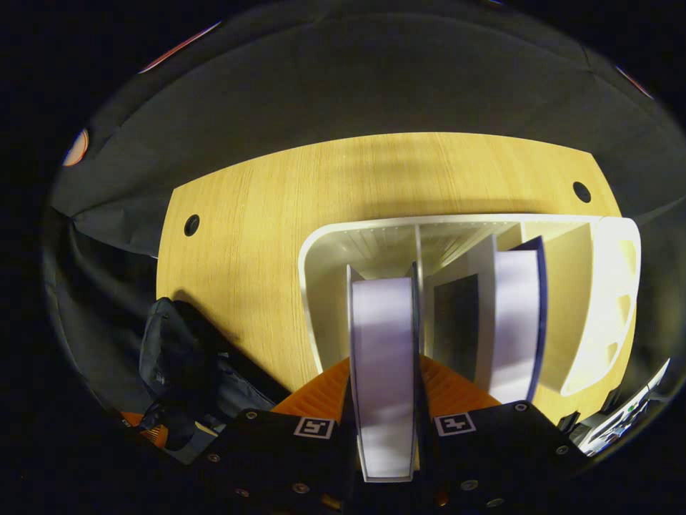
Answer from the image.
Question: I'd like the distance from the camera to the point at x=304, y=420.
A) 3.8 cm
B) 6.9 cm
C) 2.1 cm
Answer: B

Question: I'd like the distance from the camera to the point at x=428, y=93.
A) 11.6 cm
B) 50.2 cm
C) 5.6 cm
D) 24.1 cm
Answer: D

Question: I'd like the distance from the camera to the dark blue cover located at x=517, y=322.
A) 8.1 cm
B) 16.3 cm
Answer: A

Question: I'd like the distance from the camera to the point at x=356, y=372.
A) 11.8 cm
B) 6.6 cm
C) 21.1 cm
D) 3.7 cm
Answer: A

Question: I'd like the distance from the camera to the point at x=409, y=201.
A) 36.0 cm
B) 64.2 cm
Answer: A

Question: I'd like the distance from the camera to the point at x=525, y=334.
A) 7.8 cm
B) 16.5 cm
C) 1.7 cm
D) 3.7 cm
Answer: A

